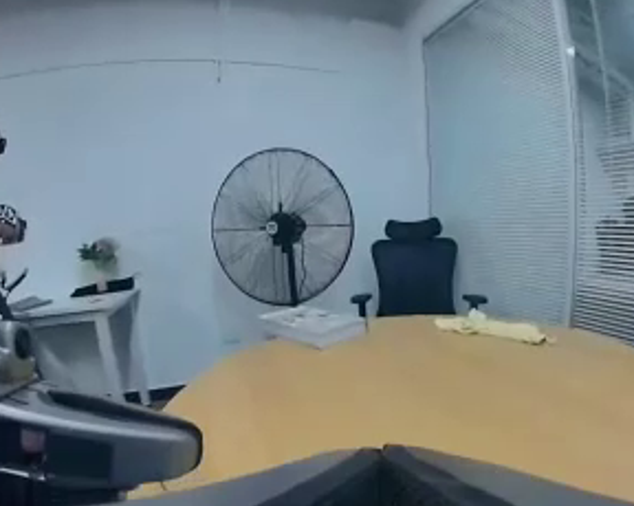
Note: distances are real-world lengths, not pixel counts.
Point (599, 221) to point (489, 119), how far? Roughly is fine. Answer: 0.82 meters.
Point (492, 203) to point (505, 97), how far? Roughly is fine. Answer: 0.56 meters.
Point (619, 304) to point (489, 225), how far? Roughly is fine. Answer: 0.79 meters.
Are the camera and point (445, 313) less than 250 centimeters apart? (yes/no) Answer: Yes.
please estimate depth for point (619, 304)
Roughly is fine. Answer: 0.93 meters.
